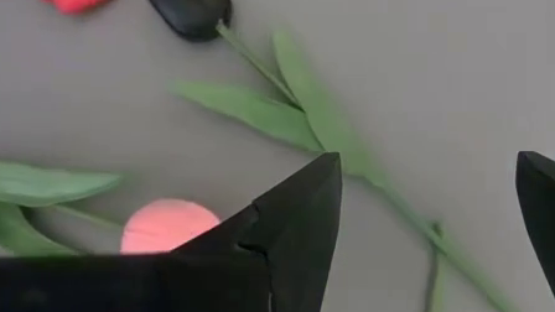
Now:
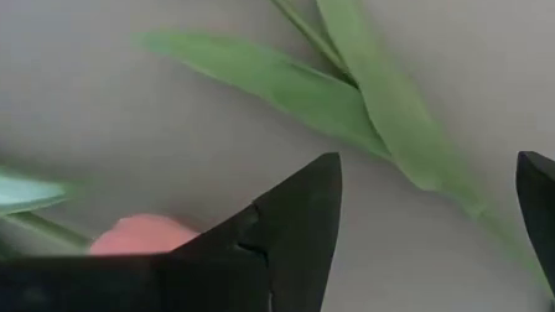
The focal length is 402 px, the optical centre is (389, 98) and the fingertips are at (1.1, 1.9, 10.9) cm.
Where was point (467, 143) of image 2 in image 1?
[382, 146]
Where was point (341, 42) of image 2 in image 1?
[292, 83]
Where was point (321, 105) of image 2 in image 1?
[280, 123]
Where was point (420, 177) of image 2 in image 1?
[349, 165]
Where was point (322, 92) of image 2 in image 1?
[280, 114]
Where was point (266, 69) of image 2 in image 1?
[245, 102]
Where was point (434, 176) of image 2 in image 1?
[359, 165]
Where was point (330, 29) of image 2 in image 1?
[285, 75]
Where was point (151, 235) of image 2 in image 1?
[169, 221]
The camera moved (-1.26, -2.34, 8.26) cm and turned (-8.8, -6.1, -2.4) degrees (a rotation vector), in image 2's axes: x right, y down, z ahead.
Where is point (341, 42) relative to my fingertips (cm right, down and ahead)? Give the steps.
Same point in image 1: (292, 83)
Lens distortion: small
With the camera's turn undone = (292, 83) rotated by (8.8, 6.1, 2.4) degrees = (337, 18)
Parallax in y = 18 - 42 = -24 px
Pixels from centre = 18 - 98 = -80 px
Depth = (focal length × move down - pixels from centre × move ahead) / parallax = (402 × (-2.34) - (-80) × 8.26) / (-24) = (-940.68 - (-660.8)) / (-24) = -279.88 / (-24) = 11.7 cm
Right of the camera = (x - centre x) × depth / focal length = (341 - 389) × 11.7 / 402 = -1.4 cm
Down from the camera = (y - centre y) × depth / focal length = (42 - 98) × 11.7 / 402 = -1.6 cm
Offset = (right, down, depth) - fingertips = (-1.4, -1.6, 11.7) - (1.1, 1.9, 10.9) = (-2.5, -3.5, 0.8) cm
Between the fingers? no
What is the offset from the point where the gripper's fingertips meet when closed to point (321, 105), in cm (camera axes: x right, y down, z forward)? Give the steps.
Same point in image 1: (280, 123)
Lens distortion: small
With the camera's turn undone = (280, 123) rotated by (8.8, 6.1, 2.4) degrees = (325, 58)
Parallax in y = 58 - 105 = -47 px
Pixels from centre = 58 - 98 = -40 px
Depth = (focal length × move down - pixels from centre × move ahead) / parallax = (402 × (-2.34) - (-40) × 8.26) / (-47) = (-940.68 - (-330.4)) / (-47) = -610.28 / (-47) = 13.0 cm
Right of the camera = (x - centre x) × depth / focal length = (321 - 389) × 13.0 / 402 = -2.2 cm
Down from the camera = (y - centre y) × depth / focal length = (105 - 98) × 13.0 / 402 = 0.2 cm
Offset = (right, down, depth) - fingertips = (-2.2, 0.2, 13.0) - (1.1, 1.9, 10.9) = (-3.3, -1.7, 2.1) cm
Between the fingers? no
